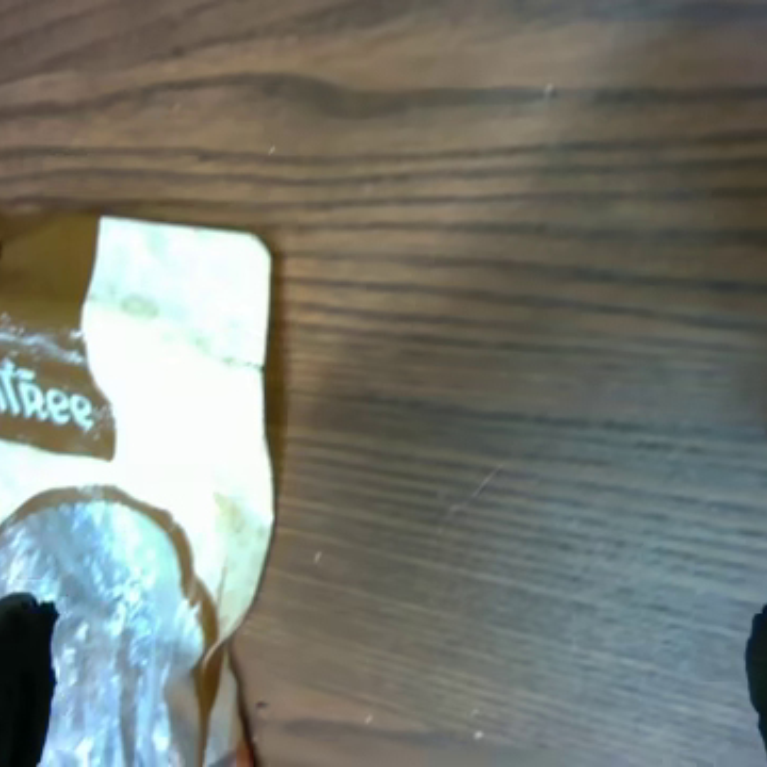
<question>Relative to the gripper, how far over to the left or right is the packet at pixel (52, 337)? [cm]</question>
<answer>That's 8.8 centimeters to the left.</answer>
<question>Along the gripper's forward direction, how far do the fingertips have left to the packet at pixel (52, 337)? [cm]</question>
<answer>About 8.2 centimeters, forward only.</answer>
